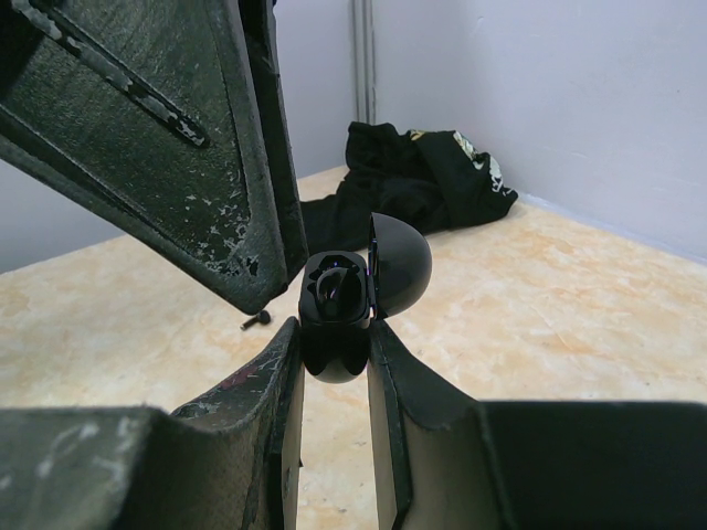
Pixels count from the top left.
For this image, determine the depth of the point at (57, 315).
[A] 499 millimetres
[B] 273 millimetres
[A]
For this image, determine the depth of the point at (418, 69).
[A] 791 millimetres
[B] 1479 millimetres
[A]
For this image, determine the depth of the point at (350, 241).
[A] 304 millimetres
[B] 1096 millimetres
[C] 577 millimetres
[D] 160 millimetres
[C]
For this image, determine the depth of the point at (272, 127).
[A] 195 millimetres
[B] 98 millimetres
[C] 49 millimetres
[B]
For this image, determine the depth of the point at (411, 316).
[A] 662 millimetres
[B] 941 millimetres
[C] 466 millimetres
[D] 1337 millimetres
[C]
